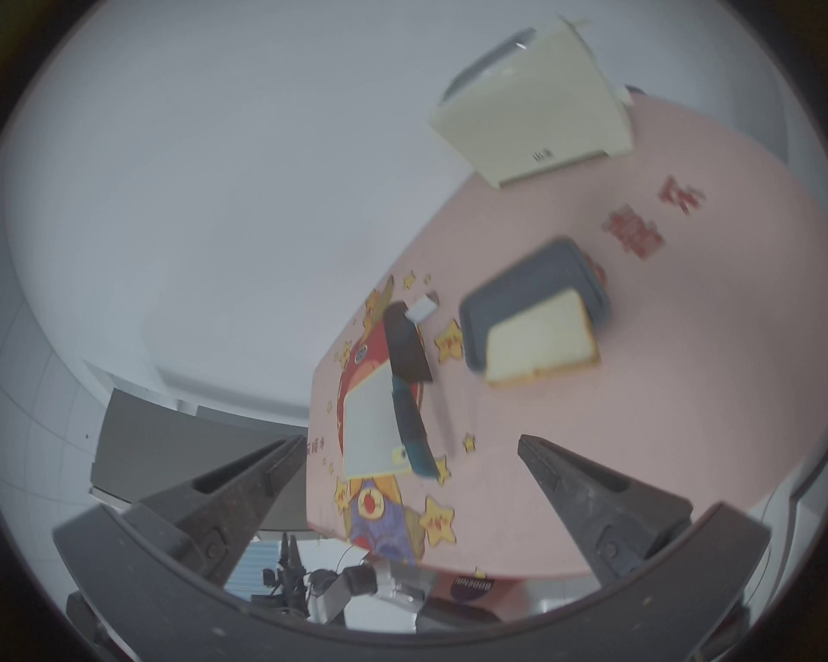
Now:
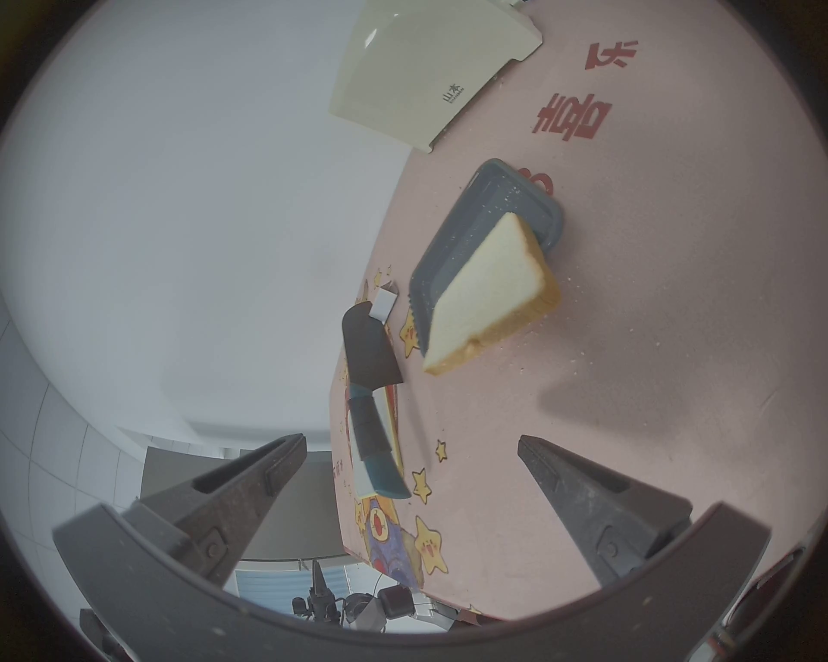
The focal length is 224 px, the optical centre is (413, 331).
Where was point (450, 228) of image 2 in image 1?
[513, 272]
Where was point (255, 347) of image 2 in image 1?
[257, 310]
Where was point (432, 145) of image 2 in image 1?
[502, 185]
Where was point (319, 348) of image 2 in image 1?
[321, 325]
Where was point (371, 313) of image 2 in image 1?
[407, 314]
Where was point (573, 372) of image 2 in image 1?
[589, 403]
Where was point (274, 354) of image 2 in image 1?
[273, 321]
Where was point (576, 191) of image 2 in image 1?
[619, 291]
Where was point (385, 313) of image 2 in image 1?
[420, 318]
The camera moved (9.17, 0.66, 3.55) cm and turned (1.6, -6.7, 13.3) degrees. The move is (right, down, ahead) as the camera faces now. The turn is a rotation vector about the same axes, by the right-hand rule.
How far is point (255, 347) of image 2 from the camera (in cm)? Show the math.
Same point in image 1: (257, 310)
Lens distortion: too large to triangulate
Estimated depth ≈ 61.5 cm
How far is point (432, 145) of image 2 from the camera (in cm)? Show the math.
Same point in image 1: (502, 185)
Lens distortion: too large to triangulate
Estimated depth ≈ 26.9 cm
